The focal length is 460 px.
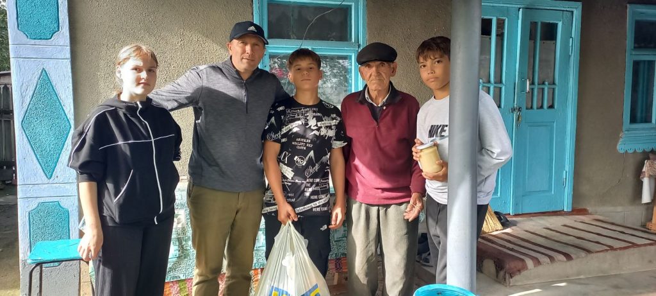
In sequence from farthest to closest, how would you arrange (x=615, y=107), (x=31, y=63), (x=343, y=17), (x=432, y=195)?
(x=615, y=107), (x=343, y=17), (x=31, y=63), (x=432, y=195)

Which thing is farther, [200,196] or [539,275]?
[539,275]

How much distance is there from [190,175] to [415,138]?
1.32 m

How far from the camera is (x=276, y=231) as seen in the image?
8.80ft

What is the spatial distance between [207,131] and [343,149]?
80 cm

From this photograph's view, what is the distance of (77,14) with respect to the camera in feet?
11.5

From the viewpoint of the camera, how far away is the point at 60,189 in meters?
3.46

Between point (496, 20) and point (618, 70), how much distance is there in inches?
63.9

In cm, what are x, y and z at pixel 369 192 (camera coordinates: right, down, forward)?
(24, 26, 265)

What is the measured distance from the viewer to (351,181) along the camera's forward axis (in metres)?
2.74

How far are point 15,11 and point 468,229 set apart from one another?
340cm

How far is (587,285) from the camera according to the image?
3611 mm

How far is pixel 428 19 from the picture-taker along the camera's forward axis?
4.41m

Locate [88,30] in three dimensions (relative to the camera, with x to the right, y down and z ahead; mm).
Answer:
(-1856, -909, 3539)

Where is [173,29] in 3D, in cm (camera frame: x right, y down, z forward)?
(-127, -97, 375)

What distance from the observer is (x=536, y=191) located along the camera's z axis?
193 inches

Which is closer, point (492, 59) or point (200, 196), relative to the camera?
point (200, 196)

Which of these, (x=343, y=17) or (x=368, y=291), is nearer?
(x=368, y=291)

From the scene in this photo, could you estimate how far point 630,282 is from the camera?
369 centimetres

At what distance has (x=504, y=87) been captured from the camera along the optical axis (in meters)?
4.69

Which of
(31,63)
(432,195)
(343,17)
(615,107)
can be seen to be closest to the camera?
(432,195)

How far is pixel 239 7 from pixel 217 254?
86.3 inches

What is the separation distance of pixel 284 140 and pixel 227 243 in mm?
749
